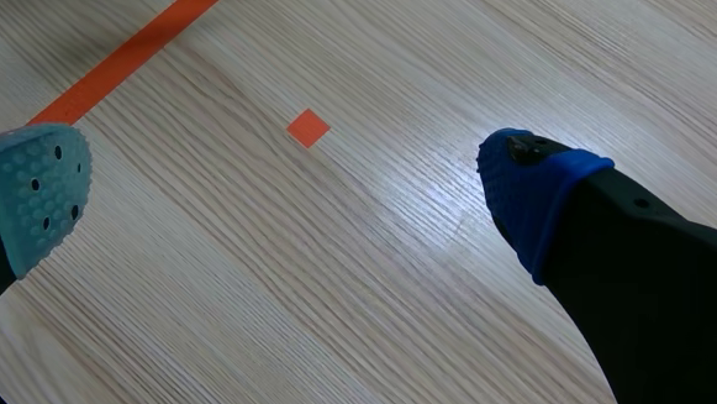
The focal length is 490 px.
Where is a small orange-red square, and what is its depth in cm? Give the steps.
Pixel: (306, 129)
Opposite edges: (297, 117), (318, 139)
Apparent size = √((318 - 297)² + (139 - 117)²) = 30 px
Actual size ≈ 2.0 cm
Distance = focal length × actual size / apparent size = 490 × 2.0 / 30 = 32.7 cm
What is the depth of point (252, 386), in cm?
25.1
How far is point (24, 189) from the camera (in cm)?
8.6
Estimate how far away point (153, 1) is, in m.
0.32
